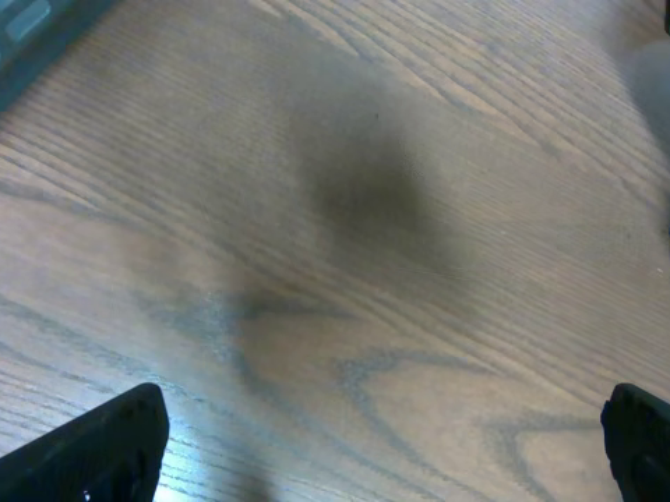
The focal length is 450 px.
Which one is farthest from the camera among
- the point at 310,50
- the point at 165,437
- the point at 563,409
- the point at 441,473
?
the point at 310,50

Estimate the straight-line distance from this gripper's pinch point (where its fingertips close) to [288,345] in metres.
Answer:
0.185

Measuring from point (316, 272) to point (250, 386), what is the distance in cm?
7.7

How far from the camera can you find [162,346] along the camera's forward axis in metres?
0.263

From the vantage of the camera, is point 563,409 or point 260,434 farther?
point 563,409

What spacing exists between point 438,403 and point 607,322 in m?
0.149

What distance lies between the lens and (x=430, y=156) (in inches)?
12.71

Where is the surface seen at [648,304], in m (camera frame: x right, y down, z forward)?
(0.245, 0.042, 0.329)

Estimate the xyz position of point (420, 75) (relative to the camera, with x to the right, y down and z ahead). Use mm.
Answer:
(65, -133, 338)

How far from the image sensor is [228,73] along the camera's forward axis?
1.014 ft

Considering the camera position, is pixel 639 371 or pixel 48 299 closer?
pixel 48 299

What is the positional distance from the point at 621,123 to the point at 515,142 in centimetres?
11.4

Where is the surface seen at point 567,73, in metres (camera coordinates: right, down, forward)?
(0.199, -0.153, 0.368)

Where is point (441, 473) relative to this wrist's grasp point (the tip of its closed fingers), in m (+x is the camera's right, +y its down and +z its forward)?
(0.057, 0.104, 0.178)

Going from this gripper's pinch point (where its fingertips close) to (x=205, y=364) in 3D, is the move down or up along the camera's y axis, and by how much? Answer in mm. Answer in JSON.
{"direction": "down", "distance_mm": 30}

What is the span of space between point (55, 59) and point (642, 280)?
0.435 m

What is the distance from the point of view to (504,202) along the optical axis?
0.326m

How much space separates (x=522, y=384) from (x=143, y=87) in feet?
1.027

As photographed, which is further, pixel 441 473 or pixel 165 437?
pixel 441 473

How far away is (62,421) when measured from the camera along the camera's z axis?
24.6 centimetres

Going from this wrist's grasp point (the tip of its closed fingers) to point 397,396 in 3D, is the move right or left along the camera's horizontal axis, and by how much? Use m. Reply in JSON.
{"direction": "right", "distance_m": 0.030}

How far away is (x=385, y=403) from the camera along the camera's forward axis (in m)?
0.277

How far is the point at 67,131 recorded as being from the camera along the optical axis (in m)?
0.281

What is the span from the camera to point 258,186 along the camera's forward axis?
294 millimetres

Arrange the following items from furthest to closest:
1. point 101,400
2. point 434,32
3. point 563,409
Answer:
point 434,32
point 563,409
point 101,400

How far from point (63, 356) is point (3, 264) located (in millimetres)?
59

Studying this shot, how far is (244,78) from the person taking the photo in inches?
12.21
